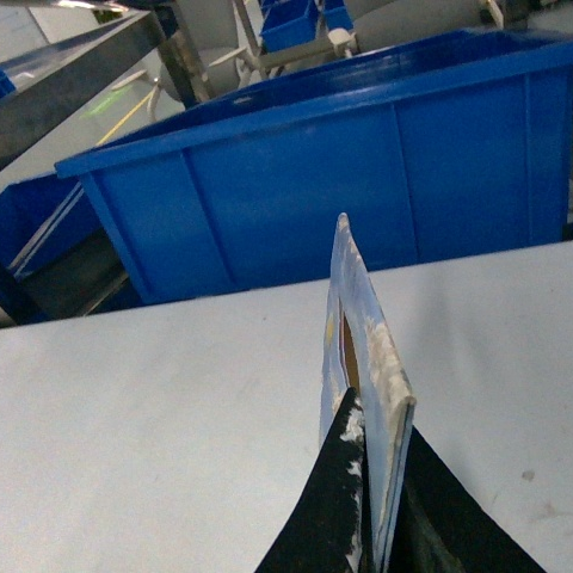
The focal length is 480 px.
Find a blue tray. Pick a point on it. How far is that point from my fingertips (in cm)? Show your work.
Where the fingertips would meet: at (361, 404), depth ≈ 10.0 cm
Blue tray: at (435, 137), depth ≈ 38.4 cm
Forward = object depth - fingertip depth = 38.4 - 10.0 = 28.4 cm
Right of the fingertips ≈ 8.4 cm
Down from the fingertips ≈ -14.9 cm
Distance = √(forward² + right² + down²) = √(28.4² + 8.4² + (-14.9)²) = 33.2 cm
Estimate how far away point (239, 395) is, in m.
0.331
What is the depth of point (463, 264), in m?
0.360
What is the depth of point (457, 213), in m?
0.417
